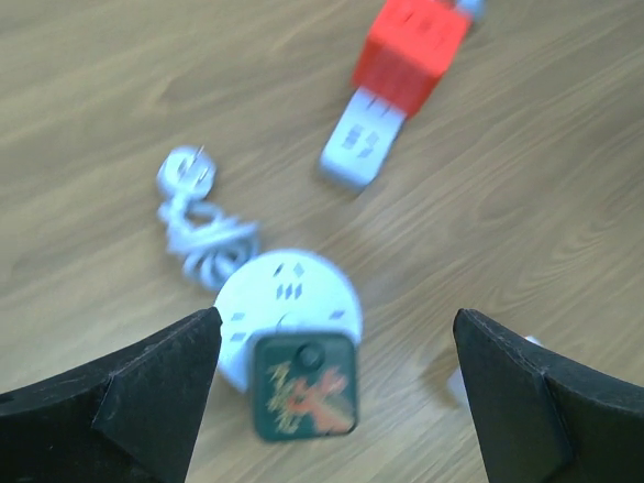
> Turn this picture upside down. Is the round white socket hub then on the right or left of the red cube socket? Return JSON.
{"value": "right"}
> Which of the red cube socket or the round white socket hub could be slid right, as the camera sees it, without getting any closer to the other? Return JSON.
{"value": "the red cube socket"}
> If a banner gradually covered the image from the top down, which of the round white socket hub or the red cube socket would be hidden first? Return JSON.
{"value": "the red cube socket"}
